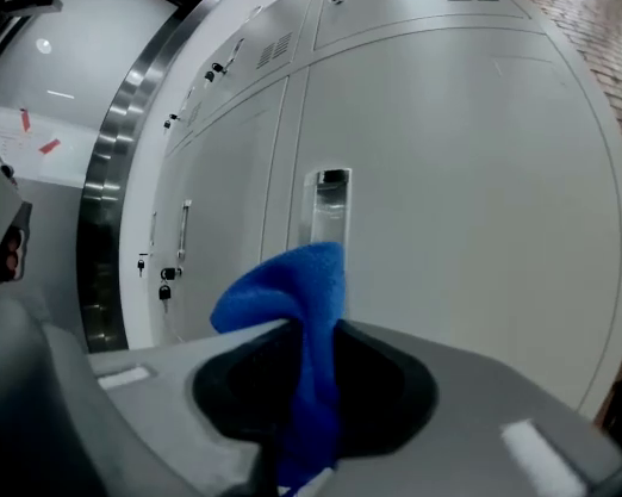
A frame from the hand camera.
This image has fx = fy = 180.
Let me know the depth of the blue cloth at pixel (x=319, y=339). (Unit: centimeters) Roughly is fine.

10 cm

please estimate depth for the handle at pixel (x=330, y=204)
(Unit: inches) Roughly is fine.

5 in

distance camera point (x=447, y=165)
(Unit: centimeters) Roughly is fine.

9 cm

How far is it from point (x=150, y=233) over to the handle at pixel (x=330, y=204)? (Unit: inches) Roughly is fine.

25 in

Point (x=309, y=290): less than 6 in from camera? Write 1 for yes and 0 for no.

1

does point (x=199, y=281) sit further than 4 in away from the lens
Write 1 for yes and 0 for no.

1

